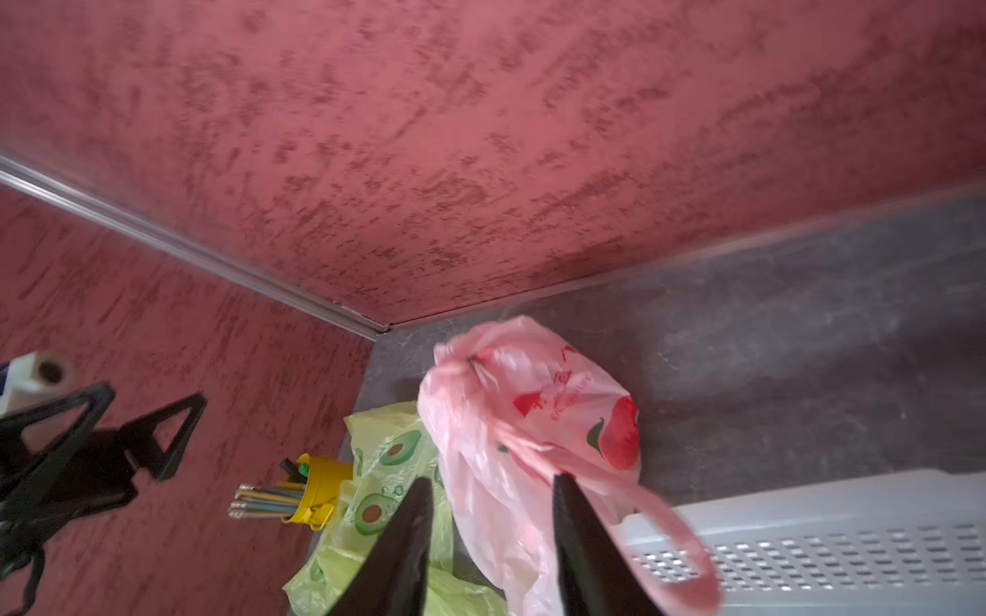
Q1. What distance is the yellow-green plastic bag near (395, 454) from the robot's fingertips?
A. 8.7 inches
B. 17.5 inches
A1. B

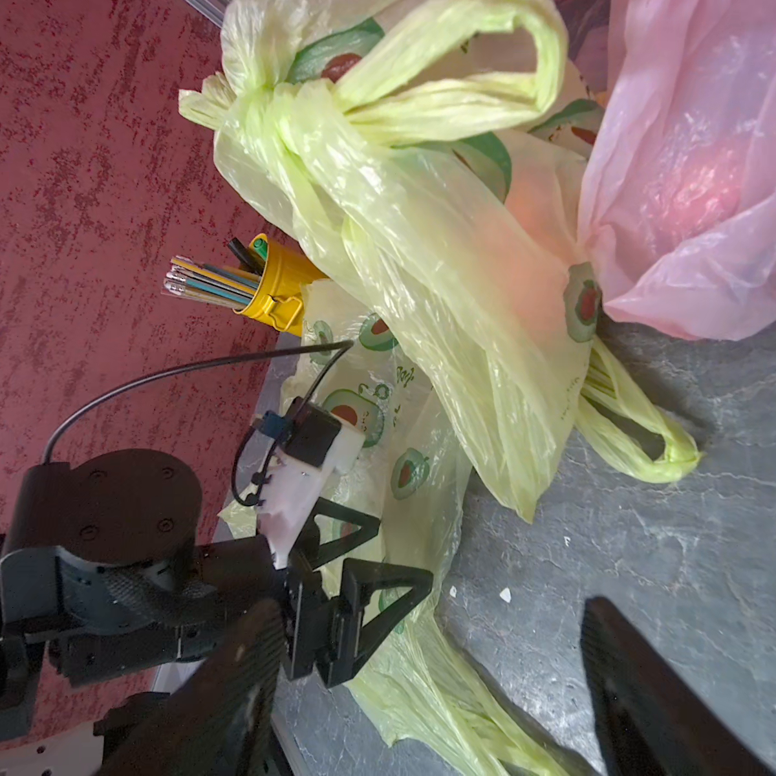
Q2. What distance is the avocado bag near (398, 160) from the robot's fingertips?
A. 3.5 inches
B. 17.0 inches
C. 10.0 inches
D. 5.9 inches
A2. D

